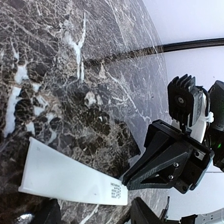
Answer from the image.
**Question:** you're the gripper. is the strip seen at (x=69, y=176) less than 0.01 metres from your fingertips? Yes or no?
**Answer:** No

